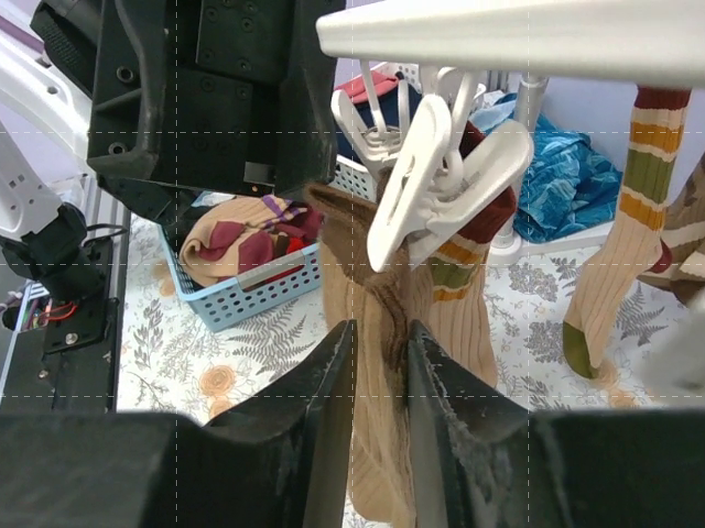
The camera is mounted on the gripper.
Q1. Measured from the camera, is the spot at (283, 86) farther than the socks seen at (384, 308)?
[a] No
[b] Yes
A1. b

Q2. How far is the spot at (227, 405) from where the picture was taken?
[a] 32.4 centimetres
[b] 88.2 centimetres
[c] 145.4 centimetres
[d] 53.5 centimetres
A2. d

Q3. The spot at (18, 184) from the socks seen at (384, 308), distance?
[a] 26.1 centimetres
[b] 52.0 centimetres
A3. b

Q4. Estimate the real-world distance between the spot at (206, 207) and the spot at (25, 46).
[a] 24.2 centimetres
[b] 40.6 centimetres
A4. b

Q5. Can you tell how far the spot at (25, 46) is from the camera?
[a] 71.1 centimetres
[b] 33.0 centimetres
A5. b

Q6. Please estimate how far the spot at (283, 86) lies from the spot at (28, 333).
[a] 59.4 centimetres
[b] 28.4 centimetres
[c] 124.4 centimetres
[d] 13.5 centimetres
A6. a

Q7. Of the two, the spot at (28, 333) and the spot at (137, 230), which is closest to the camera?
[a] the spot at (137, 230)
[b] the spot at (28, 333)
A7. b

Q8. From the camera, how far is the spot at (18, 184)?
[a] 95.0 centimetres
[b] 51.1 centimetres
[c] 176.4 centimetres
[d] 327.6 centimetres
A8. b

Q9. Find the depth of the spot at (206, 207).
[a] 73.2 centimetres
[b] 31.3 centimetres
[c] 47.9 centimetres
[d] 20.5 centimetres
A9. a

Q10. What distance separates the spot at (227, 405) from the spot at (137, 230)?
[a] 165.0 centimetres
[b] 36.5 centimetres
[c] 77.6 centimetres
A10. b

